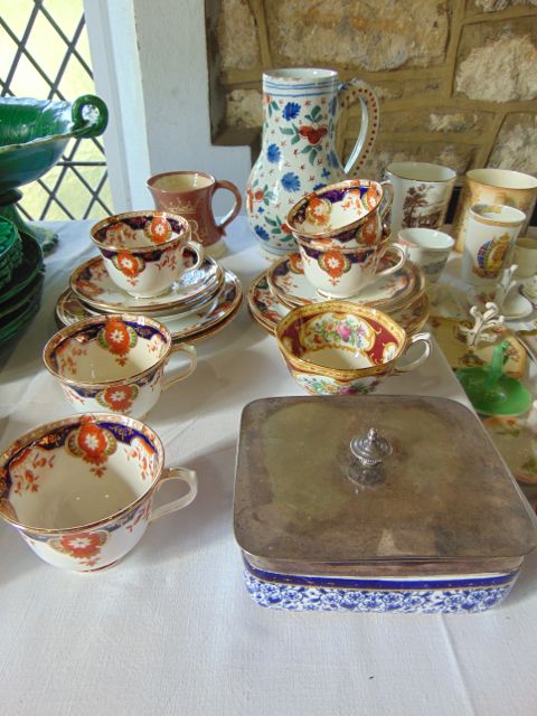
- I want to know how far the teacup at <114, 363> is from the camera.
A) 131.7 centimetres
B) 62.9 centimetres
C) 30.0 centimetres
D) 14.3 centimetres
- B)
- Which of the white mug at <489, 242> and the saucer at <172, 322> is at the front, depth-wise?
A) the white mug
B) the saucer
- B)
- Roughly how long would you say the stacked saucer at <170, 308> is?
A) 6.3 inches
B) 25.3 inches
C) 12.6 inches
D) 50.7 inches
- A)
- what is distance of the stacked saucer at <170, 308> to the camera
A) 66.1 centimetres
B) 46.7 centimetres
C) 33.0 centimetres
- A)
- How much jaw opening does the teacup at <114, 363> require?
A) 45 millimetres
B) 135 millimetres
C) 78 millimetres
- C)
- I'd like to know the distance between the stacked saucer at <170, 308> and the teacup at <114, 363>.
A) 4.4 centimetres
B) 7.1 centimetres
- B)
